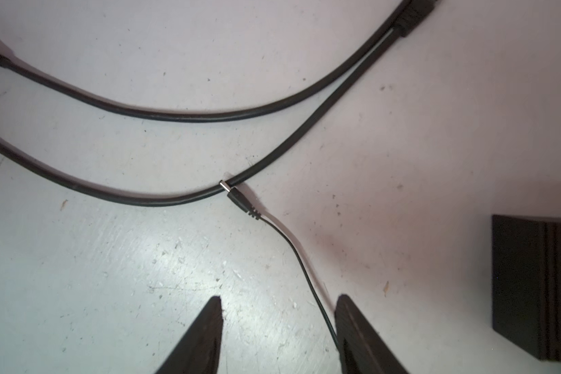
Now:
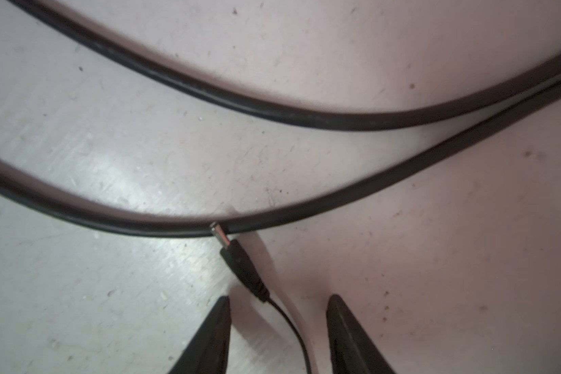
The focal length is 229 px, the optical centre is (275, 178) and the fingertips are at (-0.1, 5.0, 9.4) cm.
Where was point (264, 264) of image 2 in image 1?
[255, 199]
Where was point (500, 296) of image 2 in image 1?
[407, 175]
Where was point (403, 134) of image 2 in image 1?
[307, 101]
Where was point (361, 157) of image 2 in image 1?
[289, 122]
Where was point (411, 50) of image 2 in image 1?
[297, 62]
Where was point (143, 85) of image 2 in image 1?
[174, 127]
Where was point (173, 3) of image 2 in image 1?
[180, 86]
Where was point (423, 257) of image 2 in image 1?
[347, 166]
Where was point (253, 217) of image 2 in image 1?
[241, 173]
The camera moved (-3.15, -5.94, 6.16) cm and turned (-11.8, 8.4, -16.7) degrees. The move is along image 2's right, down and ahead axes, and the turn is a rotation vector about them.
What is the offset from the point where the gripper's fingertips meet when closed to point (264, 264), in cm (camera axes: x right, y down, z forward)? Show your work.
Same point in image 1: (255, 199)
Lens distortion: small
With the camera's turn undone = (255, 199) rotated by (11.8, -8.4, 16.7) degrees = (222, 140)
Shift in y = 140 - 264 = -124 px
Pixels from centre = 140 - 178 = -38 px
Depth = (focal length * move down - pixels from centre * move ahead) / shift = (229 * (-5.94) - (-38) * 6.16) / (-124) = (-1360.26 - (-234.08)) / (-124) = -1126.18 / (-124) = 9.1 cm
Right of the camera: about -0.4 cm
Down from the camera: about 3.2 cm
Offset = (right, down, depth) - fingertips = (-0.4, 3.2, 9.1) - (-0.1, 5.0, 9.4) = (-0.3, -1.8, -0.3) cm
Between the fingers? maybe
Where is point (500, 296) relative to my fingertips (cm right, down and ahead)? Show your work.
Same point in image 1: (407, 175)
Lens distortion: small
With the camera's turn undone = (407, 175) rotated by (11.8, -8.4, 16.7) degrees = (369, 161)
Shift in y = 161 - 296 = -135 px
Pixels from centre = 161 - 178 = -17 px
Depth = (focal length * move down - pixels from centre * move ahead) / shift = (229 * (-5.94) - (-17) * 6.16) / (-135) = (-1360.26 - (-104.72)) / (-135) = -1255.54 / (-135) = 9.3 cm
Right of the camera: about 9.3 cm
Down from the camera: about 4.5 cm
Offset = (right, down, depth) - fingertips = (9.3, 4.5, 9.3) - (-0.1, 5.0, 9.4) = (9.4, -0.5, -0.1) cm
Between the fingers? no
